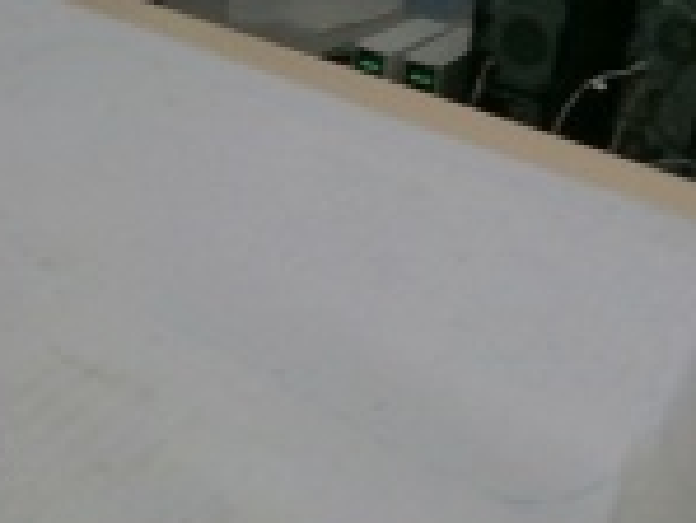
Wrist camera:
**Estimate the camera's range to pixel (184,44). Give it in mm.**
Around 613 millimeters.

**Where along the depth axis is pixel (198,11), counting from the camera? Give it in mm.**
Depth: 2559 millimeters.

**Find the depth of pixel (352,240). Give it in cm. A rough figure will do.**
Approximately 44 centimeters.

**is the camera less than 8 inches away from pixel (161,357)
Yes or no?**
no

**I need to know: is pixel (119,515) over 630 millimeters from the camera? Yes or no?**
no

